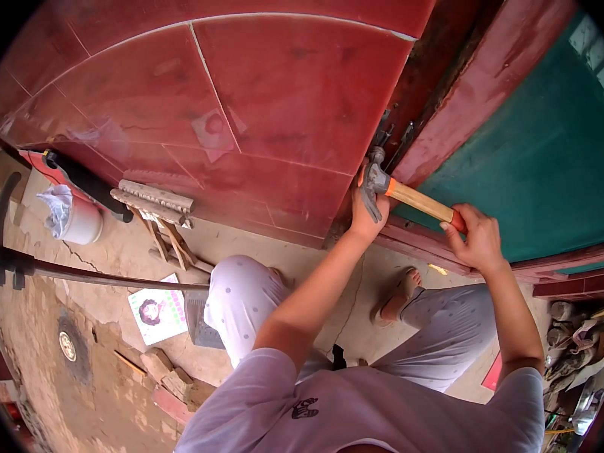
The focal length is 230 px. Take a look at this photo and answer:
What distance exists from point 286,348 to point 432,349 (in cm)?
31.1

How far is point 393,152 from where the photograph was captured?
36.1 cm

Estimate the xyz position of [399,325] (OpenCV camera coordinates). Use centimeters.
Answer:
(37.1, 37.8, 77.4)

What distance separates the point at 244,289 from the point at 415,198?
30.3cm

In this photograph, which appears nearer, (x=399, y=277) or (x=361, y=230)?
(x=361, y=230)

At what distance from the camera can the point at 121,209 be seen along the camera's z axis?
820 mm

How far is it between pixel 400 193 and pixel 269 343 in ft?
0.99

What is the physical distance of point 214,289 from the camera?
36.7 cm

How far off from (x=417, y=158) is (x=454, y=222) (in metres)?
0.12

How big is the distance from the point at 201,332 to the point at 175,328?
0.422ft

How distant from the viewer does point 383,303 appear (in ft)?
2.59

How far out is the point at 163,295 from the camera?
82.1 centimetres

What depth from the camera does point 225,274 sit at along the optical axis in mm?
371

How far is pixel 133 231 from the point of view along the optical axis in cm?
88.1

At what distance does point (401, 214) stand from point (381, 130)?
0.931 ft

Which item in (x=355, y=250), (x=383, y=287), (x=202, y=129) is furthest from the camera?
(x=383, y=287)

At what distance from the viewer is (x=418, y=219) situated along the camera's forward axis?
1.800 ft

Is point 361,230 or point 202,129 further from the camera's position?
point 202,129

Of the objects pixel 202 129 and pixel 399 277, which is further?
pixel 399 277

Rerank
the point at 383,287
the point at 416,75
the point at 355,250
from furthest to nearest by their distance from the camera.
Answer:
1. the point at 383,287
2. the point at 355,250
3. the point at 416,75

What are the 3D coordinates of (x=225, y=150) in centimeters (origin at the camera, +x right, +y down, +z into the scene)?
(-26.5, -26.4, 74.3)

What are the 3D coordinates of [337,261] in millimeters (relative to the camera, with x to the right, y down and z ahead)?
(59, 58, 378)

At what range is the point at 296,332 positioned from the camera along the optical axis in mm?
343
